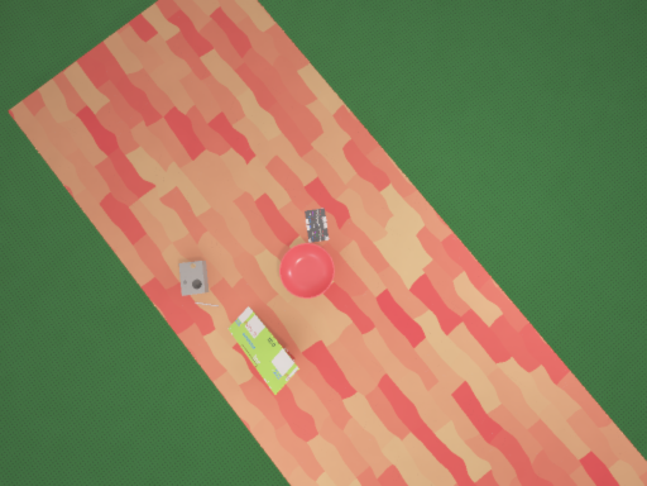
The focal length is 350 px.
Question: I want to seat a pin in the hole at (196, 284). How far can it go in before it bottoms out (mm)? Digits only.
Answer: 26

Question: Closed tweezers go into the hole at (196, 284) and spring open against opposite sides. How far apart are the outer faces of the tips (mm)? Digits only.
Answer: 25

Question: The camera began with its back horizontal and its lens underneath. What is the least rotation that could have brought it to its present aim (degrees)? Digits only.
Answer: 5

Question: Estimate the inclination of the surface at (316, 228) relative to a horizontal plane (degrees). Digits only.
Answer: 0

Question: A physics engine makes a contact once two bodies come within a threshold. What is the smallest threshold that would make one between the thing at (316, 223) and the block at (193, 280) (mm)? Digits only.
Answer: 274

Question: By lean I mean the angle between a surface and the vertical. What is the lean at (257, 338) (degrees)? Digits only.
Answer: 59

